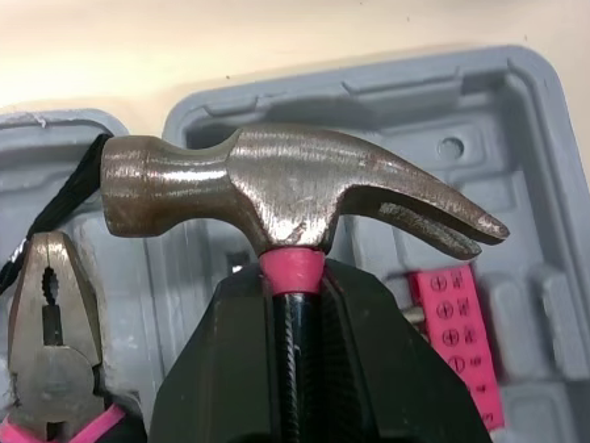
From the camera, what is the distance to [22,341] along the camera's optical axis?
143 millimetres

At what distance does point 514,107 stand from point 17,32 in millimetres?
178

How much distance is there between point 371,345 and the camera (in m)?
0.071

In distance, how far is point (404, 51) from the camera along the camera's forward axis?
0.603 ft

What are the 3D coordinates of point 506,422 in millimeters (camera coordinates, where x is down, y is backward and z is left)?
(62, -162, -65)

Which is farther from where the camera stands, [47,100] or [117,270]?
[47,100]

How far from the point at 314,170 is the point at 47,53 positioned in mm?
144

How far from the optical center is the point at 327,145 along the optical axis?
0.317 ft

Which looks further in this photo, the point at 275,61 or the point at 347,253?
the point at 275,61

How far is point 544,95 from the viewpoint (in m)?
0.158

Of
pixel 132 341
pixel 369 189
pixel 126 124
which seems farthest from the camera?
pixel 126 124

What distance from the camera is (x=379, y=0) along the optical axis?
0.622ft

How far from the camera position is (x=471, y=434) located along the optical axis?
2.45 inches

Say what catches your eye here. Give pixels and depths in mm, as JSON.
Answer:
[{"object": "pliers", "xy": [51, 339], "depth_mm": 144}, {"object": "hammer", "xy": [295, 188], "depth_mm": 93}]

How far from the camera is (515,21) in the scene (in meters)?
0.189

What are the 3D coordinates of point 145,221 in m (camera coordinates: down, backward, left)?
(0.000, -0.093, 0.028)

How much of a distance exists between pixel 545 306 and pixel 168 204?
0.117 metres

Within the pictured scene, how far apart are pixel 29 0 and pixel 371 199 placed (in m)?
0.169
